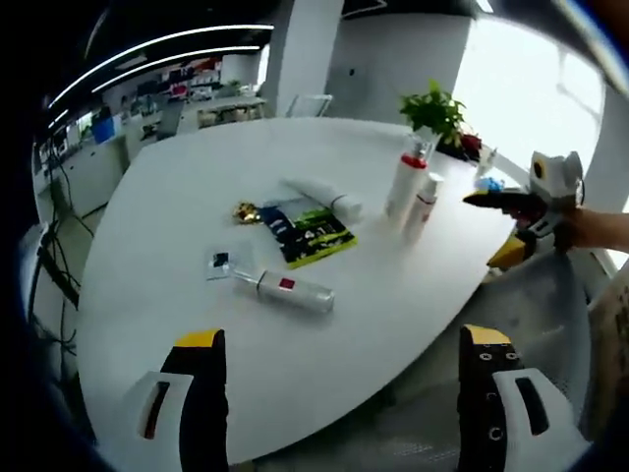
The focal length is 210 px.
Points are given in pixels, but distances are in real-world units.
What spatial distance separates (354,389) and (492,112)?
254.2 cm

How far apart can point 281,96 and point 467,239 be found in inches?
106.27

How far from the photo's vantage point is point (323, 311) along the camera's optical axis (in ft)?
0.687

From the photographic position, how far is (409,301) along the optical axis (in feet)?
0.840

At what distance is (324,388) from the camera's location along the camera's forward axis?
0.164m

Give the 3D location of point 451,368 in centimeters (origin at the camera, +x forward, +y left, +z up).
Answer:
(18.5, -13.7, -14.9)

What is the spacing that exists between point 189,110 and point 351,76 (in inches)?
92.21

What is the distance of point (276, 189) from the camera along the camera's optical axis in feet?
1.329

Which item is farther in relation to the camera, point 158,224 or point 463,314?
point 158,224

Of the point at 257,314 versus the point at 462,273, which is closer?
the point at 257,314

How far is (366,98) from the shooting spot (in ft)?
8.114

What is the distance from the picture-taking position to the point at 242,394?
0.143 m

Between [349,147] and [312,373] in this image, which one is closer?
[312,373]

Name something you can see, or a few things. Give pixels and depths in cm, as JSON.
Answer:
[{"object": "counter", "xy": [177, 226], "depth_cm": 28.4}, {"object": "tall red-collared bottle", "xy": [403, 187], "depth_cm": 32.3}, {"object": "tube", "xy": [324, 197], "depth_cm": 36.9}]

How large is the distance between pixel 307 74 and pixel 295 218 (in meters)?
2.754

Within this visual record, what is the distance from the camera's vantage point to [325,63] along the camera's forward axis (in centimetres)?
203.5

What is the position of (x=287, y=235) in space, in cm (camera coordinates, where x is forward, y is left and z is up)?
(30.6, 7.2, 1.0)

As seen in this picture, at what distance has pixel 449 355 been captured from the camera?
19.9 cm
